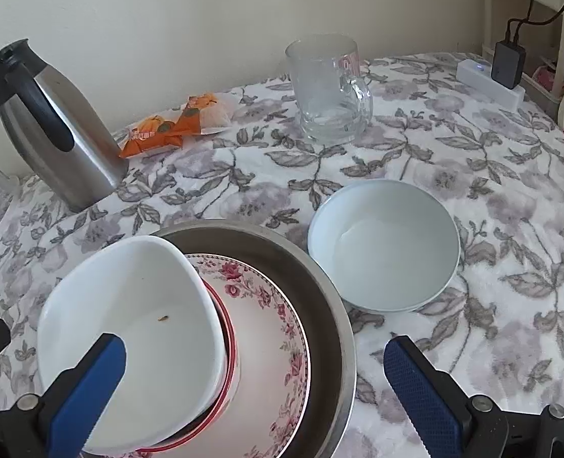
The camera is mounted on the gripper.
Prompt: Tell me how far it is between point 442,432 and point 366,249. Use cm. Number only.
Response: 19.1

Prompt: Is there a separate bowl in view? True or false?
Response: true

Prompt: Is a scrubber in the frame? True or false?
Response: false

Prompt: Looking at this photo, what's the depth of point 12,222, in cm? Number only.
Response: 44.9

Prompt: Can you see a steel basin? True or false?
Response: true

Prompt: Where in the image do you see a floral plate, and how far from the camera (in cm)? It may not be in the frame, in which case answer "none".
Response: 272,334, 20.7 cm

